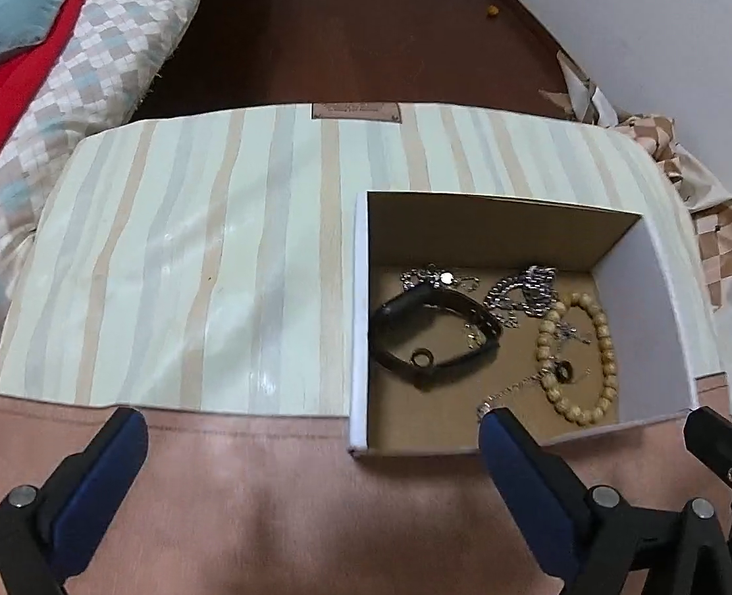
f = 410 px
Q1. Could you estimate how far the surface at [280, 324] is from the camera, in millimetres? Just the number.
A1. 232

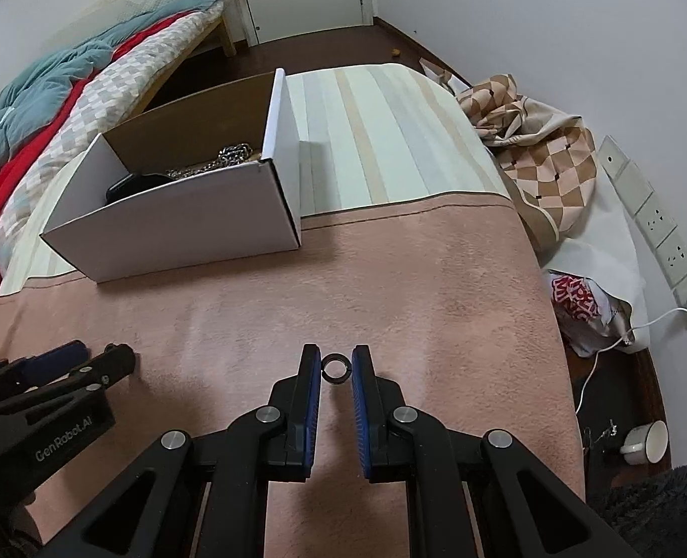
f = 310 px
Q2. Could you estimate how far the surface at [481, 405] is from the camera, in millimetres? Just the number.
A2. 132

